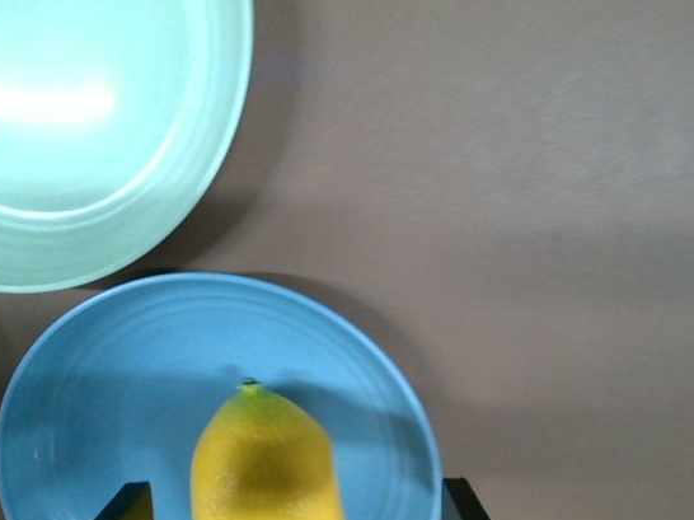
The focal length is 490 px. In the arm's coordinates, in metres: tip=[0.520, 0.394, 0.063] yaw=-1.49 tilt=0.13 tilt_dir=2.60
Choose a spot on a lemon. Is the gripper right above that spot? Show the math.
Lemon: pixel (267, 497)
Spot straight below the gripper: (305, 458)
Offset right in the picture ~ -0.012 m
Offset up in the picture ~ -0.008 m
Picture right, in the arm's axes = (cos(yaw), sin(yaw)) = (cos(-1.49), sin(-1.49)) = (0.081, -0.997)
Picture up, in the arm's axes = (-sin(yaw), cos(yaw)) = (0.997, 0.081)
Move = offset right * picture right + offset up * picture up = -0.012 * (0.081, -0.997) + (-0.008) * (0.997, 0.081) = (-0.009, 0.011) m
Target = tip + move = (0.520, 0.394) + (-0.009, 0.011) = (0.511, 0.405) m
Distance to move = sqrt((-0.009)**2 + 0.011**2) = 0.014 m
Lined up (within 0.02 m)? 0.014 < 0.02, so yes
